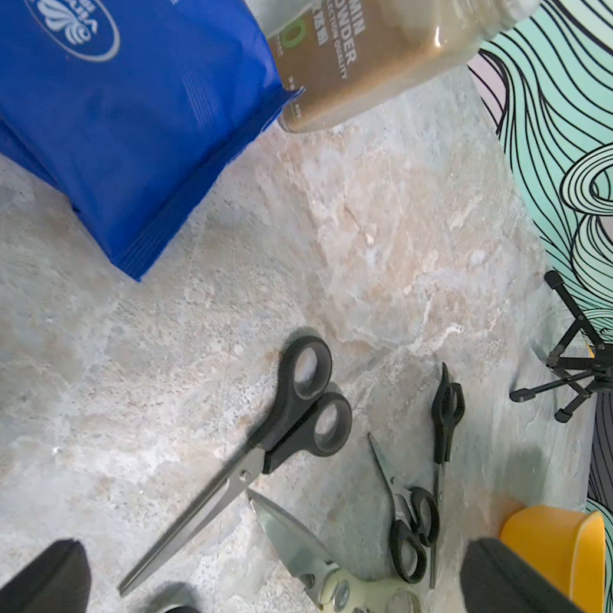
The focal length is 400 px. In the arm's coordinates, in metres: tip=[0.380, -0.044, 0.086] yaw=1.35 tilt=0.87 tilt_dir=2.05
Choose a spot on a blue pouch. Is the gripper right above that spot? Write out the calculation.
Blue pouch: pixel (112, 78)
Where the gripper would land: (139, 481)
Offset right in the image ≈ -0.024 m
Offset up in the image ≈ 0.124 m
Image right, in the arm's axes = (cos(yaw), sin(yaw)) = (cos(1.35), sin(1.35)) = (0.219, 0.976)
Image up, in the arm's axes = (-sin(yaw), cos(yaw)) = (-0.976, 0.219)
Move = offset right * image right + offset up * image up = -0.024 * (0.219, 0.976) + 0.124 * (-0.976, 0.219) = (-0.126, 0.004) m
Goal = tip + move = (0.380, -0.044) + (-0.126, 0.004) = (0.254, -0.040) m
Distance to move = sqrt((-0.126)^2 + 0.004^2) = 0.126 m
Lined up (within 0.02 m)? 0.126 >= 0.02, so no
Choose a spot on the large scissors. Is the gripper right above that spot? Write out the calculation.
Large scissors: pixel (296, 429)
Where the gripper would land: (139, 481)
Offset right in the image ≈ 0.078 m
Offset up in the image ≈ 0.010 m
Image right, in the arm's axes = (cos(yaw), sin(yaw)) = (cos(1.35), sin(1.35)) = (0.219, 0.976)
Image up, in the arm's axes = (-sin(yaw), cos(yaw)) = (-0.976, 0.219)
Move = offset right * image right + offset up * image up = 0.078 * (0.219, 0.976) + 0.010 * (-0.976, 0.219) = (0.007, 0.078) m
Goal = tip + move = (0.380, -0.044) + (0.007, 0.078) = (0.387, 0.034) m
Distance to move = sqrt(0.007^2 + 0.078^2) = 0.078 m
Lined up (within 0.02 m)? 0.078 >= 0.02, so no
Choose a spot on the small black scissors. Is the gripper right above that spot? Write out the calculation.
Small black scissors: pixel (414, 506)
Where the gripper would land: (139, 481)
Offset right in the image ≈ 0.201 m
Offset up in the image ≈ -0.056 m
Image right, in the arm's axes = (cos(yaw), sin(yaw)) = (cos(1.35), sin(1.35)) = (0.219, 0.976)
Image up, in the arm's axes = (-sin(yaw), cos(yaw)) = (-0.976, 0.219)
Move = offset right * image right + offset up * image up = 0.201 * (0.219, 0.976) + (-0.056) * (-0.976, 0.219) = (0.099, 0.184) m
Goal = tip + move = (0.380, -0.044) + (0.099, 0.184) = (0.479, 0.140) m
Distance to move = sqrt(0.099^2 + 0.184^2) = 0.209 m
Lined up (within 0.02 m)? 0.209 >= 0.02, so no
